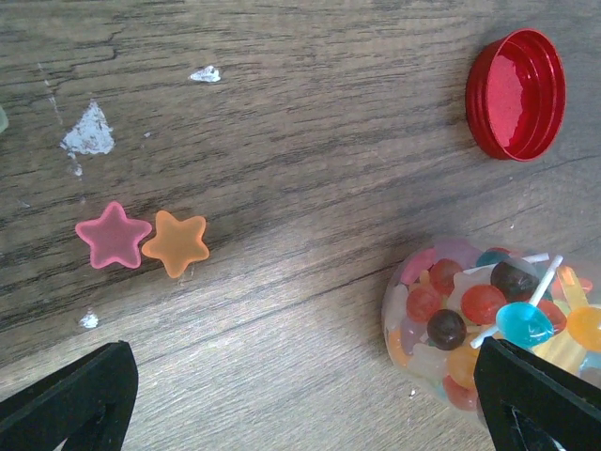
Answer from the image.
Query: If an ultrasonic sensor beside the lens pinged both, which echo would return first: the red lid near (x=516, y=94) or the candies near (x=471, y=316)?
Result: the candies
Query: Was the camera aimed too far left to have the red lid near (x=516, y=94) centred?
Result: yes
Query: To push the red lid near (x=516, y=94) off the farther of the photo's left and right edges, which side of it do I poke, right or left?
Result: right
